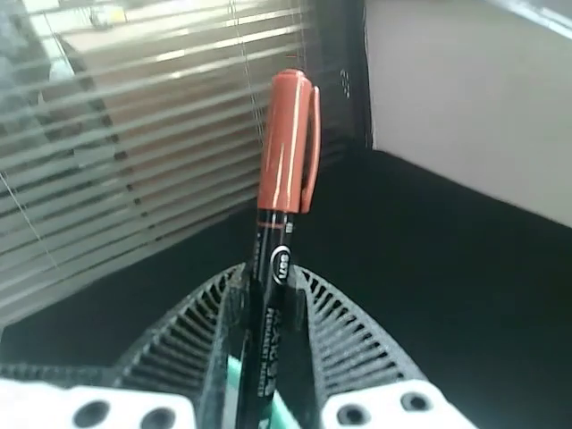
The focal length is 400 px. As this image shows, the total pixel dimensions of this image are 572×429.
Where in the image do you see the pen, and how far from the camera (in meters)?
[286,179], 0.127 meters

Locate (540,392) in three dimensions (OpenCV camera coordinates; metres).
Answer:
(0.202, 0.148, 0.334)

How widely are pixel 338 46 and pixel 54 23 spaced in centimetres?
41.8

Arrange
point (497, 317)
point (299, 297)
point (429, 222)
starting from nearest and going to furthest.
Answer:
point (299, 297), point (497, 317), point (429, 222)

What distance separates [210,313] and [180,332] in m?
0.012

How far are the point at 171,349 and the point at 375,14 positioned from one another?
630 mm

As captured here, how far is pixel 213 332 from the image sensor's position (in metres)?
0.102

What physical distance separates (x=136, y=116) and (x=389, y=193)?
0.392 metres

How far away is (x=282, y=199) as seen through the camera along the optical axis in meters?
0.128

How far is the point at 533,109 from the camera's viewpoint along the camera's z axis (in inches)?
18.08

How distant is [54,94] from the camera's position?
1.640ft

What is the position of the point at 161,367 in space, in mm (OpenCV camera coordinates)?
(-29, 33, 87)

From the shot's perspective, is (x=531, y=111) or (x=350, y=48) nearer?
(x=531, y=111)

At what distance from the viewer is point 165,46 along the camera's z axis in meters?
0.546

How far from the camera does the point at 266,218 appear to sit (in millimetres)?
129

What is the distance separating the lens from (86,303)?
0.558 metres

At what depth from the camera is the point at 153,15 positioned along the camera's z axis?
525mm

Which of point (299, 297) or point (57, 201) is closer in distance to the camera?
point (299, 297)
